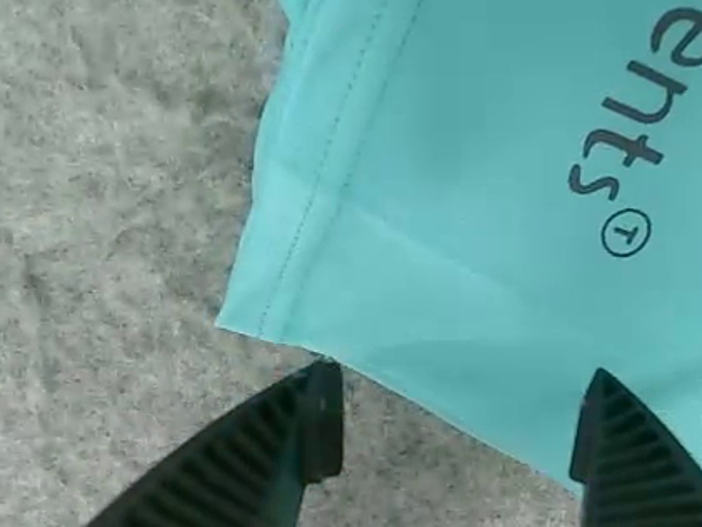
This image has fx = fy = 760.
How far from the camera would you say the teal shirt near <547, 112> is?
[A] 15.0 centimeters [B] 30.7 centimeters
A
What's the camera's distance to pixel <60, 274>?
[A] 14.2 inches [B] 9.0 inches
B
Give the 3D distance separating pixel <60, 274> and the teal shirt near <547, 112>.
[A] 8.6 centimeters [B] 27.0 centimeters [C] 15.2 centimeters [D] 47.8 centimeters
C
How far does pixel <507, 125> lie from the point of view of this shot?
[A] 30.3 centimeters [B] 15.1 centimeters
B
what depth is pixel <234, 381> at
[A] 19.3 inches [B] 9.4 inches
B
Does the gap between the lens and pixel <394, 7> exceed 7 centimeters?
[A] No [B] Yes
B
